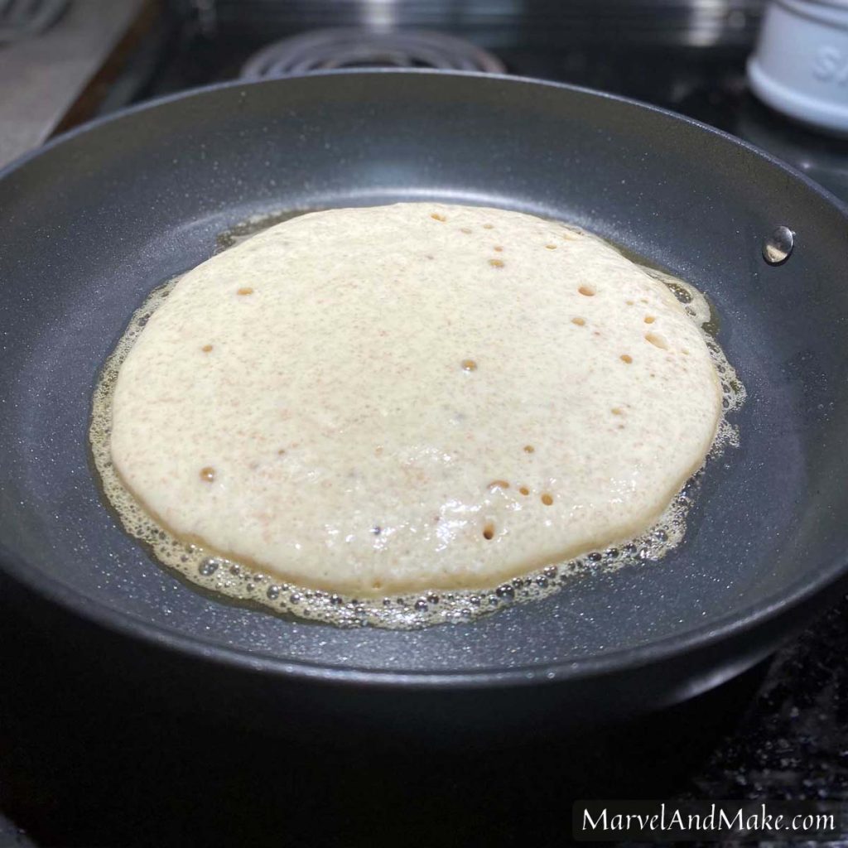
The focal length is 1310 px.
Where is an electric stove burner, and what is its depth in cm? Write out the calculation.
Location: (368, 54)
Endpoints: (244, 64), (491, 54)
Apparent span = √((491 - 244)² + (64 - 54)²) = 247 px
Actual span ≈ 12.8 cm
Depth = focal length · actual span / apparent span = 1310 · 12.8 / 247 = 67.9 cm
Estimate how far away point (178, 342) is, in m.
0.469
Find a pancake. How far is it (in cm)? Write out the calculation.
Location: (411, 398)
Endpoints: (114, 416), (716, 386)
Apparent span = √((716 - 114)² + (416 - 386)²) = 603 px
Actual span ≈ 20.5 cm
Depth = focal length · actual span / apparent span = 1310 · 20.5 / 603 = 44.5 cm
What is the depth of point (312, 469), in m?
0.422
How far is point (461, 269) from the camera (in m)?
0.494
